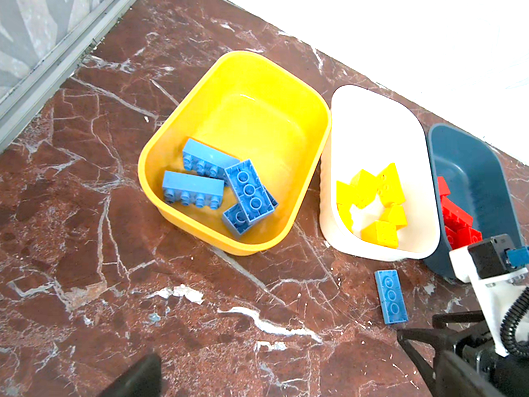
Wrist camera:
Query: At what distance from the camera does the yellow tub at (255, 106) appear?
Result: 43.2 centimetres
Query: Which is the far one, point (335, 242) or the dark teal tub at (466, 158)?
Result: the dark teal tub at (466, 158)
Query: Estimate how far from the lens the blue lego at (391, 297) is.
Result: 35.1 centimetres
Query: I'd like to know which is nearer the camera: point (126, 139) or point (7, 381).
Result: point (7, 381)
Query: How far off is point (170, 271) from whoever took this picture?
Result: 31.3 centimetres
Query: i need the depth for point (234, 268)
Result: 33.0 centimetres
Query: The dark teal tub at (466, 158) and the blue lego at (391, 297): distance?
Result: 31.6 centimetres
